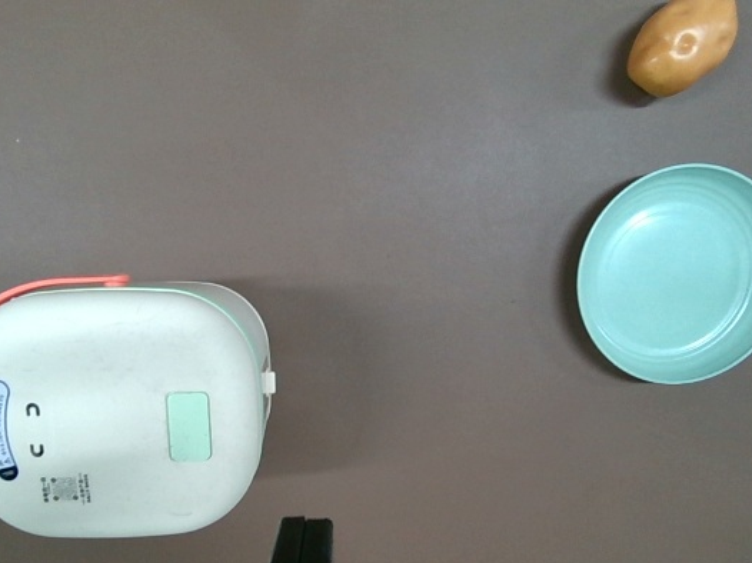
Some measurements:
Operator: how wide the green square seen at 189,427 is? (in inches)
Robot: Close to 1 in.
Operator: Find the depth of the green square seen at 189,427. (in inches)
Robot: I'd estimate 13 in.
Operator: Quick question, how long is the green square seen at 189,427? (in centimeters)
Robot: It comes to about 4 cm.
